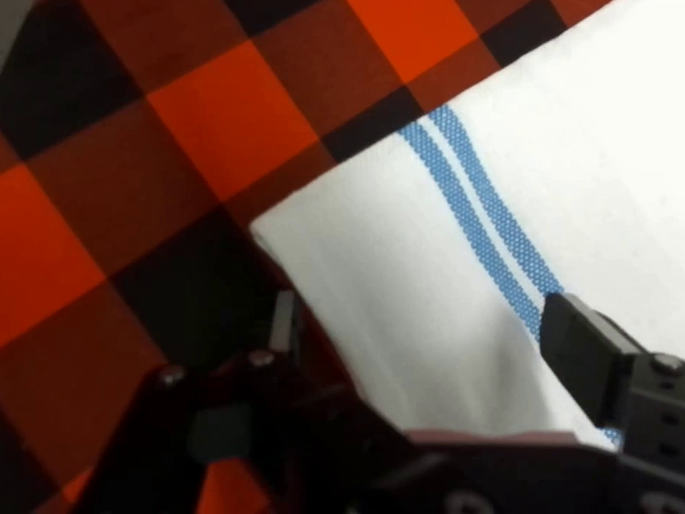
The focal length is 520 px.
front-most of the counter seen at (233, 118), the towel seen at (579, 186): counter
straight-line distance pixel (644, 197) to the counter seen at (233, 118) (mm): 159
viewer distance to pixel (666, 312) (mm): 200
